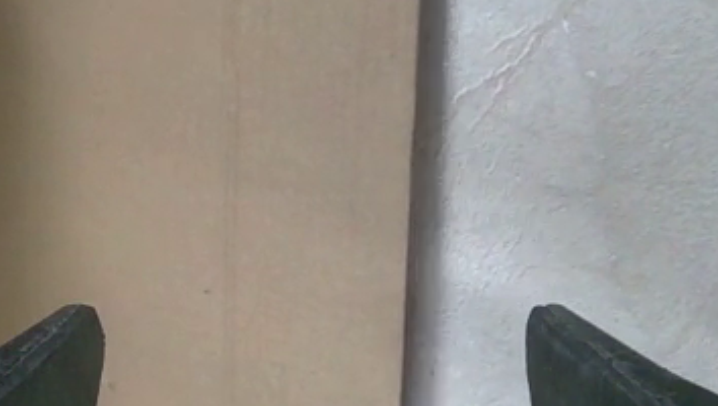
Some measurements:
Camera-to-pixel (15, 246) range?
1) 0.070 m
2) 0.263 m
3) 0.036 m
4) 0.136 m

2)

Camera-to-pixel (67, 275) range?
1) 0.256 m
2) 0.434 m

1)

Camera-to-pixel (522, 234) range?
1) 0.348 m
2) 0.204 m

2)

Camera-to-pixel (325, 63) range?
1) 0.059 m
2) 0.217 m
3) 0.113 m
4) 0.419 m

2)

